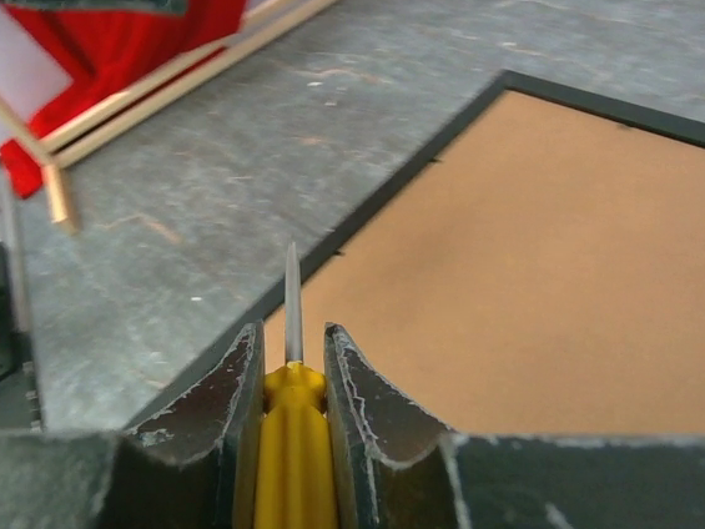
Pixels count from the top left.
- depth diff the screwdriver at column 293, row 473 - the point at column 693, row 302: -234 mm
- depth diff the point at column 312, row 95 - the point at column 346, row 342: 469 mm
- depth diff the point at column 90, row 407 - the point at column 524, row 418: 109 mm
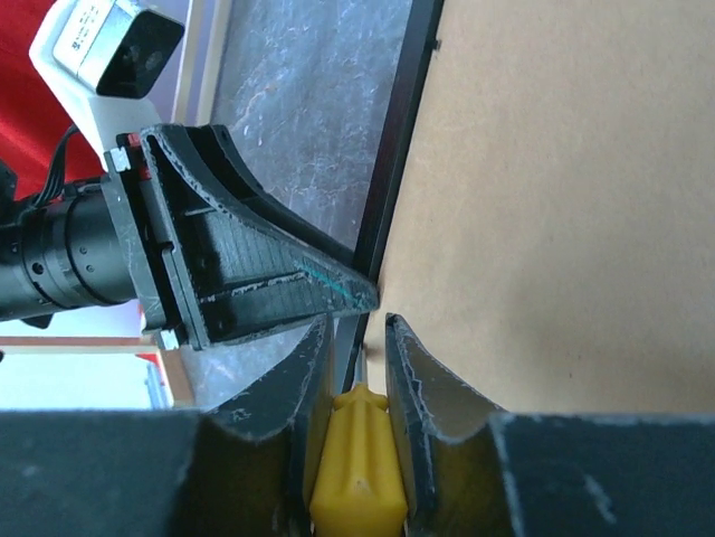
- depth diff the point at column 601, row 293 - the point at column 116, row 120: -75 mm
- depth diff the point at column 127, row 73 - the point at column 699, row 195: 94 mm
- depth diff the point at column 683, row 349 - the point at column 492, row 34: -64 mm
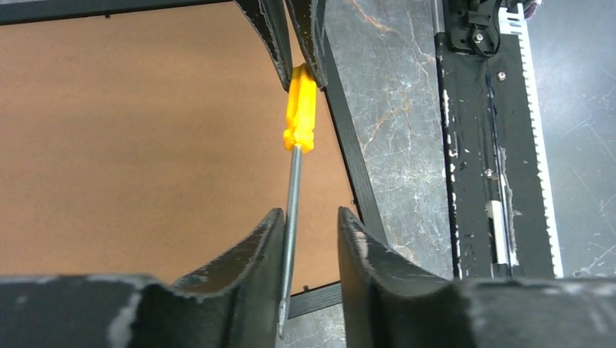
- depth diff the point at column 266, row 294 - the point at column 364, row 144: -276 mm
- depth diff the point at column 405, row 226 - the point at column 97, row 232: 63 mm
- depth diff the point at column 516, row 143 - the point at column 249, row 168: 68 mm
